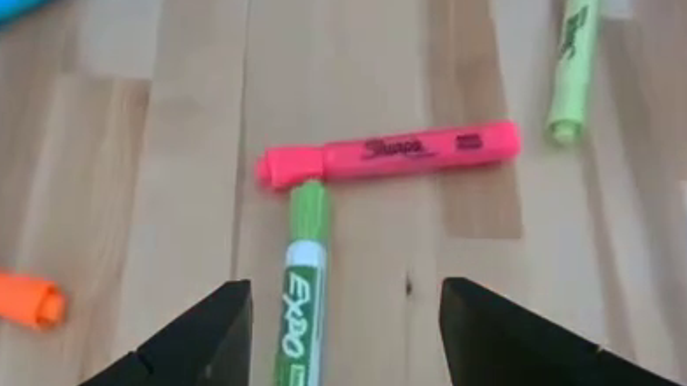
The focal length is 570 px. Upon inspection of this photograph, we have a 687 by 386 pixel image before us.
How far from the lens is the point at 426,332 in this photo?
9.46 inches

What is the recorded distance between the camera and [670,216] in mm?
286

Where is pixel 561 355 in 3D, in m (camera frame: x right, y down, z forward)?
(0.028, 0.021, 0.075)

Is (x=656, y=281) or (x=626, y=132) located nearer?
(x=656, y=281)

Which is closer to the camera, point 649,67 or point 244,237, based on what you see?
point 244,237

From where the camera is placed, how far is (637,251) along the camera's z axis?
10.80 inches

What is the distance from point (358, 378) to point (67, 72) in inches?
7.60

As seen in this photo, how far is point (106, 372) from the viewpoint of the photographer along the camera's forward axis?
66 millimetres

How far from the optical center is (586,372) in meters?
0.070

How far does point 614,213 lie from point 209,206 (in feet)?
0.628

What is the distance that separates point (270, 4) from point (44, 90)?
0.397 ft

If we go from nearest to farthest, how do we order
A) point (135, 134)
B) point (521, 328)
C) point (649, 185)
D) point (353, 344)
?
point (521, 328) → point (353, 344) → point (135, 134) → point (649, 185)

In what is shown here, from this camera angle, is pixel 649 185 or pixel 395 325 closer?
pixel 395 325

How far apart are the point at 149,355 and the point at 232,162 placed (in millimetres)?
191

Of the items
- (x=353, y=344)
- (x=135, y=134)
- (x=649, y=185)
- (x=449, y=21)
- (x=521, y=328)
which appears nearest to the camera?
(x=521, y=328)

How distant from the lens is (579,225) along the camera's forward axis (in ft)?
0.901

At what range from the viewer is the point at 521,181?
0.917 feet

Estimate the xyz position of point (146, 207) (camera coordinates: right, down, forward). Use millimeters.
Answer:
(-86, 7, 241)

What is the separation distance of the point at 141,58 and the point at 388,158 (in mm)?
130

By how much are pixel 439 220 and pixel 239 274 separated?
9.4 cm

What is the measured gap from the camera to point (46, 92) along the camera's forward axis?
25.5 centimetres

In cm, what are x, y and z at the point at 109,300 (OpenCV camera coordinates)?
(-9.5, 4.4, 22.2)

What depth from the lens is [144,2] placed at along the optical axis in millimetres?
286
